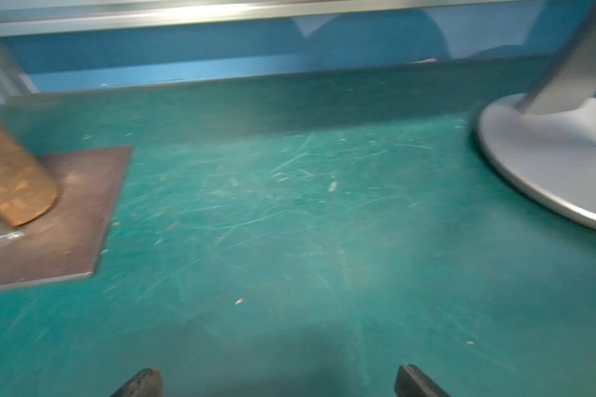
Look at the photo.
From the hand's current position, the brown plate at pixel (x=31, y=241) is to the left.
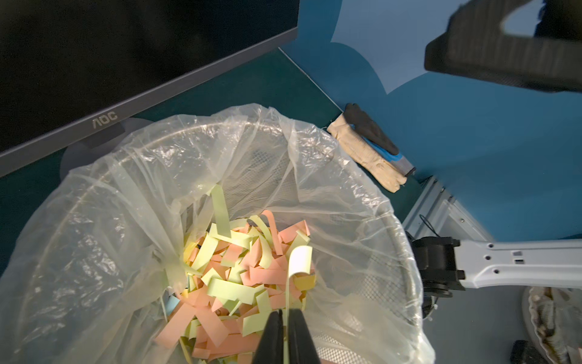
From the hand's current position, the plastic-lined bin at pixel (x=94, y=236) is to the left.
